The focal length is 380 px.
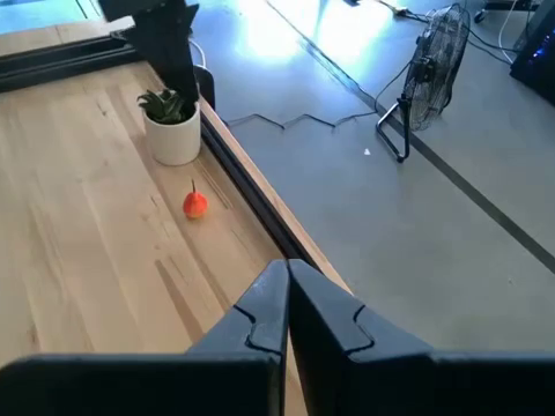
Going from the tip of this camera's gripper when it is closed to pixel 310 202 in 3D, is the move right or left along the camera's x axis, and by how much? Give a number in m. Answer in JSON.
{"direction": "right", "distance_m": 0.137}

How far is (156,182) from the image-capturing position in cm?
50.4

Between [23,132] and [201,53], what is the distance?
1.905 metres

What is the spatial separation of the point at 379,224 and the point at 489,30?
7.193 ft

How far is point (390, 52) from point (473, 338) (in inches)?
74.52

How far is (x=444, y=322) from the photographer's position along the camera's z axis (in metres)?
1.385

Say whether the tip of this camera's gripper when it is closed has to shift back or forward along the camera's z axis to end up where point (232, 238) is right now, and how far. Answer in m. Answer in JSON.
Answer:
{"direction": "forward", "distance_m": 0.354}

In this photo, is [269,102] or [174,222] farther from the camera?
[269,102]

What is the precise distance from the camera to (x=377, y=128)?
1993 mm

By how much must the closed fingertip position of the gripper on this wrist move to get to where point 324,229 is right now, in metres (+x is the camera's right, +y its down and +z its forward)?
(0.188, 0.070, 1.461)

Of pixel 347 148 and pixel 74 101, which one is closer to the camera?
pixel 74 101

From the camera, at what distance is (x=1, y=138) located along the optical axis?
1.692 ft

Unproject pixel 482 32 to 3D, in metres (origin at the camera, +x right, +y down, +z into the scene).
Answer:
(1.517, -1.299, 2.842)

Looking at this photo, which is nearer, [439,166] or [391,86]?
[439,166]

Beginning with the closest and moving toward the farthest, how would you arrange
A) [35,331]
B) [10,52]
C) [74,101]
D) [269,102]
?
[35,331] < [74,101] < [10,52] < [269,102]

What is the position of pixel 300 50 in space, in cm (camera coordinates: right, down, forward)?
(14.2, -101.6, 241.5)

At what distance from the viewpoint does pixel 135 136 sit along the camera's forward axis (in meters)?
0.551

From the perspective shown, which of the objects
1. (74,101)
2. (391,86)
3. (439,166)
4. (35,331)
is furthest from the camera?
(391,86)

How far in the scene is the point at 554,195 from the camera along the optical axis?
73.76 inches

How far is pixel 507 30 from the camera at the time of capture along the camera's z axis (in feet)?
9.385

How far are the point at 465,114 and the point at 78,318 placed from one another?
2309mm

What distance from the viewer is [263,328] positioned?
0.065m

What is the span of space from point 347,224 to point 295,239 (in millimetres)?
1175

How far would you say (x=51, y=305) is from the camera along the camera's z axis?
38.3 cm

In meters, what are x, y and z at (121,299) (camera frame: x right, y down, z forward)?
(-0.170, 0.101, 0.398)

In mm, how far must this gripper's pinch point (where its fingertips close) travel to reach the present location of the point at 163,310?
328

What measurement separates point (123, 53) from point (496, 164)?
1.906 m
